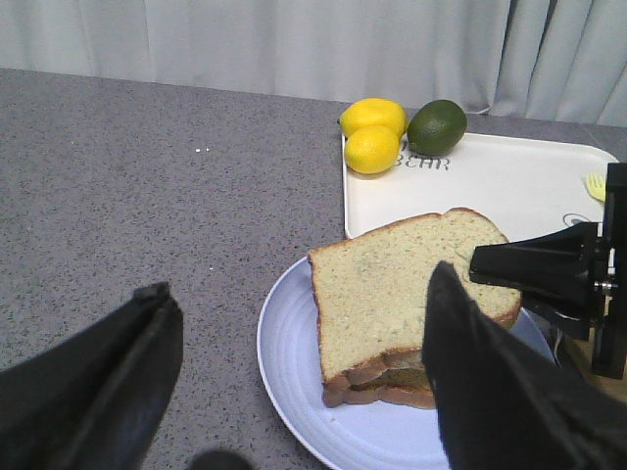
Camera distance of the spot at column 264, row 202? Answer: approximately 531 millimeters
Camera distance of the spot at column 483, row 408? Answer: approximately 87 millimeters
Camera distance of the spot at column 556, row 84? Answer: approximately 737 millimeters
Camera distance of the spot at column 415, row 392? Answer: approximately 342 millimeters
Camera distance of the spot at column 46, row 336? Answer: approximately 373 millimeters
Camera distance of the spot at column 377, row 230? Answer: approximately 377 millimeters
